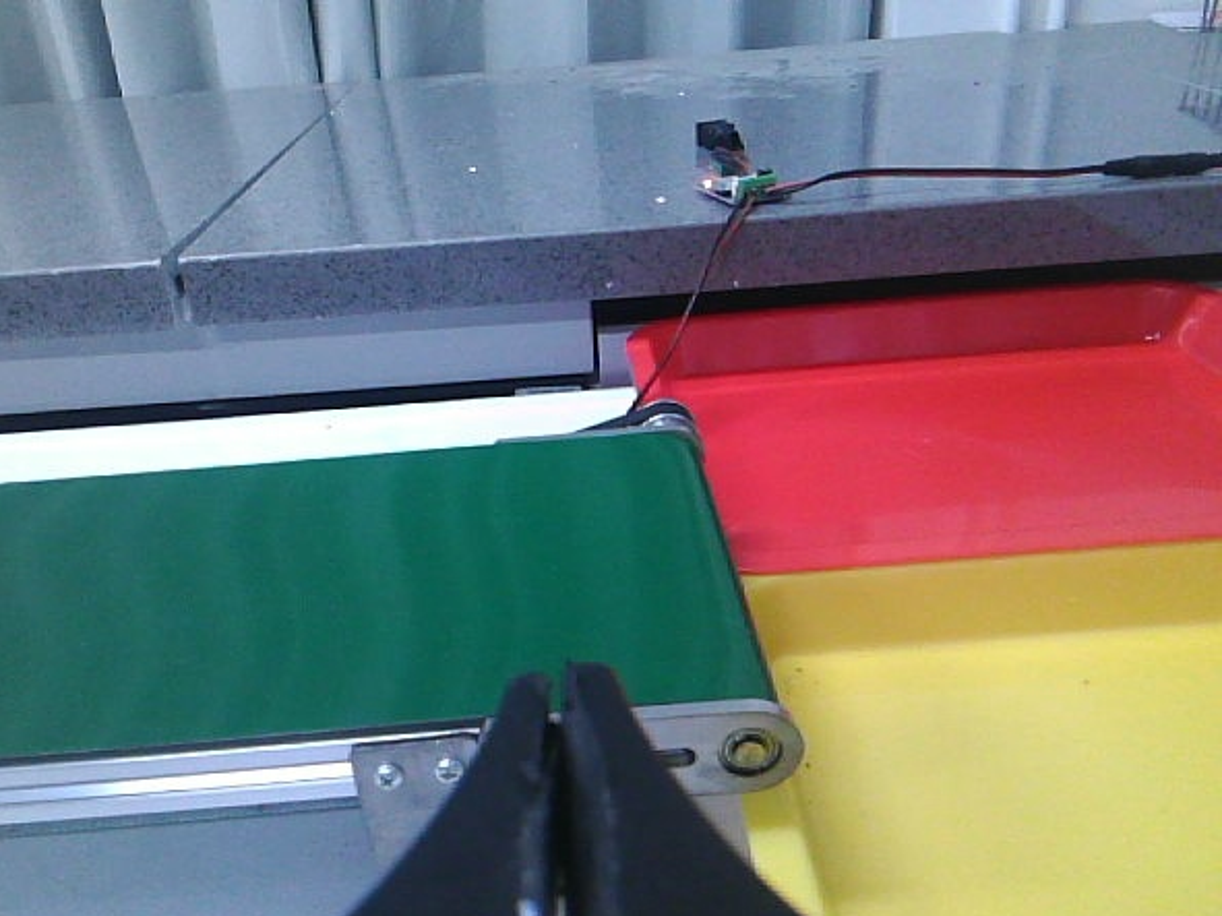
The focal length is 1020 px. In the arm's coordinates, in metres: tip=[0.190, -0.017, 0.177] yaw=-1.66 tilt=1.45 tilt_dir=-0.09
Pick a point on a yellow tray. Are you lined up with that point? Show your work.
Yellow tray: pixel (1016, 768)
Going straight down, the gripper lands: below the picture
Error right in the picture ≈ 0.129 m
Error up in the picture ≈ 0.153 m
Picture right, in the arm's axes = (cos(yaw), sin(yaw)) = (cos(-1.66), sin(-1.66)) = (-0.089, -0.996)
Picture up, in the arm's axes = (-sin(yaw), cos(yaw)) = (0.996, -0.089)
Move = error right · picture right + error up · picture up = 0.129 · (-0.089, -0.996) + 0.153 · (0.996, -0.089) = (0.141, -0.142) m
New position = tip + move = (0.190, -0.017) + (0.141, -0.142) = (0.331, -0.159) m
Length of the move = √(0.141² + (-0.142)²) = 0.200 m
Lined up (within 0.02 m)? 0.200 ≥ 0.02, so no
